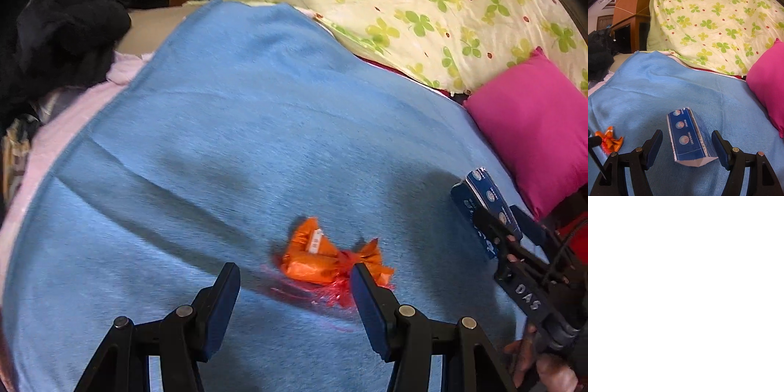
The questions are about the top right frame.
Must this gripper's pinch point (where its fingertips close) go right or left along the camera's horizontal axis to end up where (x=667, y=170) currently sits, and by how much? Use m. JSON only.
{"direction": "left", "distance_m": 0.029}

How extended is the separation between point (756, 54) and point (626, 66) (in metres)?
0.798

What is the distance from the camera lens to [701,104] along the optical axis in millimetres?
237

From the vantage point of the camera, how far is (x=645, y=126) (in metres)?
0.171

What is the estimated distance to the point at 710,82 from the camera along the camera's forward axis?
0.354m

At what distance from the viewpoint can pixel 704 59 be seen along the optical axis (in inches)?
21.86

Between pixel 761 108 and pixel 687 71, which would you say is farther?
pixel 687 71

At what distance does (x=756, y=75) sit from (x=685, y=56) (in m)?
0.433

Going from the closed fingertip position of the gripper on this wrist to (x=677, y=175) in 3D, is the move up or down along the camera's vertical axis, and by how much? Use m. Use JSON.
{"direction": "down", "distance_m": 0.067}

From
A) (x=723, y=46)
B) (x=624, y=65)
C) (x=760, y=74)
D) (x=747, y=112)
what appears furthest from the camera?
(x=723, y=46)

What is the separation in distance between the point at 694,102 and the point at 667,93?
8.5 cm

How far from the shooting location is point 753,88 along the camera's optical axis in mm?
326

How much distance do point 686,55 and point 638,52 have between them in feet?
1.009

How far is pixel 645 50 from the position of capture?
0.783 metres

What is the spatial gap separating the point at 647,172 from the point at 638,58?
48.4 centimetres

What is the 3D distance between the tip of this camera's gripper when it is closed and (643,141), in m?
0.088

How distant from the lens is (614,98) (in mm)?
240

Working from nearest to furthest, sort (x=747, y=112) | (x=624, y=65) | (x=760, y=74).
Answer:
1. (x=747, y=112)
2. (x=760, y=74)
3. (x=624, y=65)

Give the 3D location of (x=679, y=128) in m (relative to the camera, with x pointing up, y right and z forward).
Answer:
(-0.040, -0.009, 0.116)

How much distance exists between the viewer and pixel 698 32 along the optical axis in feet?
1.908

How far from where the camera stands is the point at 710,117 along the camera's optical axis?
0.200 meters

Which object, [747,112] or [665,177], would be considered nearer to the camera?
[665,177]

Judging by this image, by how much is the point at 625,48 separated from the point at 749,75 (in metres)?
1.021

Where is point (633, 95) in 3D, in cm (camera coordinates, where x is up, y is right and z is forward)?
(1.0, -16.1, 25.4)

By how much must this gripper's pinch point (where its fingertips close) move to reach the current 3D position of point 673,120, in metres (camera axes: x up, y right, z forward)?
(0.016, -0.019, 0.003)

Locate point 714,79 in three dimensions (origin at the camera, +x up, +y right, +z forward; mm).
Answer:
(80, 122, 381)

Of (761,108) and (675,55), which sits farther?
(675,55)
